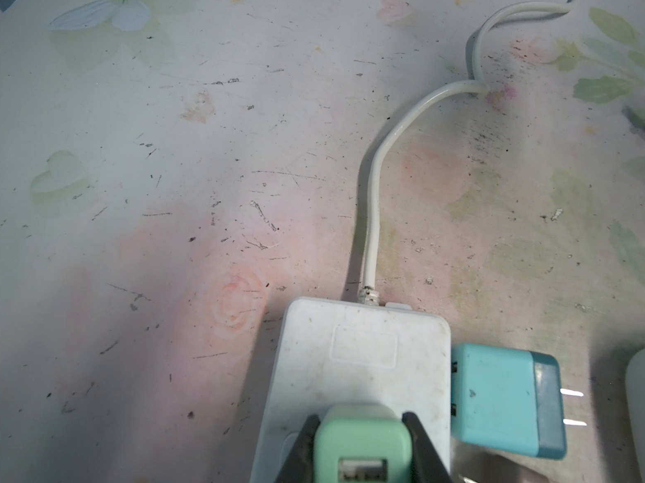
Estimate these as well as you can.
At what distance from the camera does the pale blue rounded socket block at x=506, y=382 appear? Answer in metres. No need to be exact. The depth is 0.13 metres.
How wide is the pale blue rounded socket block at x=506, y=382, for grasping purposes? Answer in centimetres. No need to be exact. About 5 centimetres, judging by the image.
